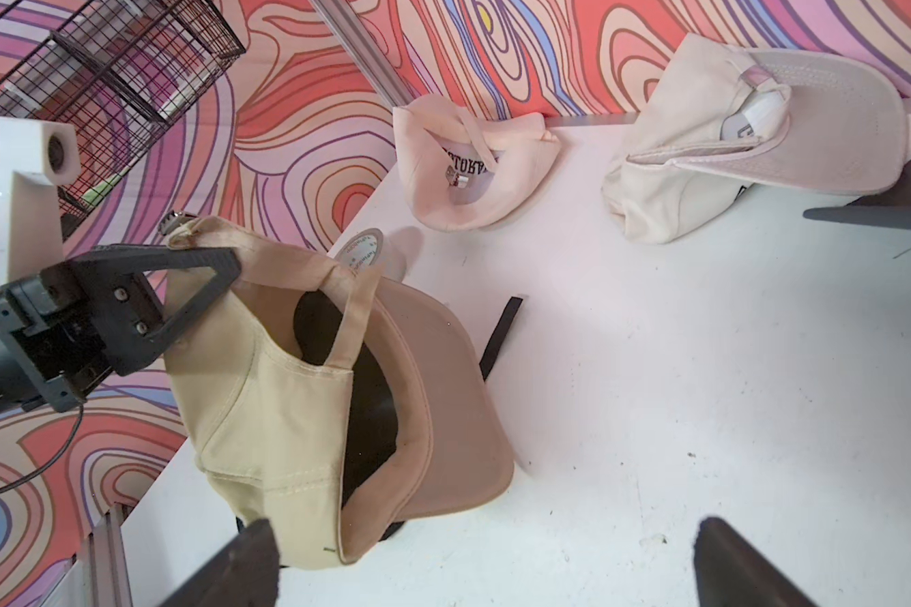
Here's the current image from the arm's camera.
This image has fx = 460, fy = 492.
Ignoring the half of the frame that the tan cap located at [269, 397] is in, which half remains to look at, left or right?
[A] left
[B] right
B
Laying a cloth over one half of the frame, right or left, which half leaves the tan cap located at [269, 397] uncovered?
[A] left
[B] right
B
